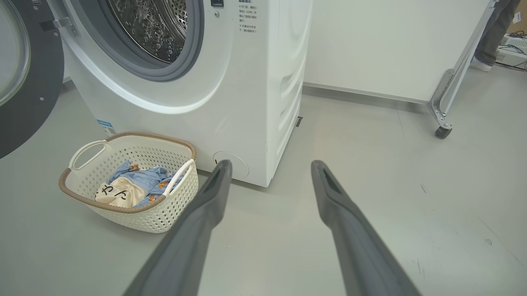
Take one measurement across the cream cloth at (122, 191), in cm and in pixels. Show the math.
Real size ≈ 11.5 cm
Opposite edges: (100, 187), (144, 196)
Apparent size = √((144 − 100)² + (196 − 187)²) = 45 px
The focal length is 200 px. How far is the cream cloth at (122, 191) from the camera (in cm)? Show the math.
Depth = focal length × real size ÷ apparent size = 200 × 11.5 ÷ 45 = 51.1 cm
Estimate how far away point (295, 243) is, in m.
0.501
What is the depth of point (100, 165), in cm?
56.2
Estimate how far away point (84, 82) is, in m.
0.541
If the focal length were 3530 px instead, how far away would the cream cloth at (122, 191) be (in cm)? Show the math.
Depth = focal length × real size ÷ apparent size = 3530 × 11.5 ÷ 45 = 902.1 cm
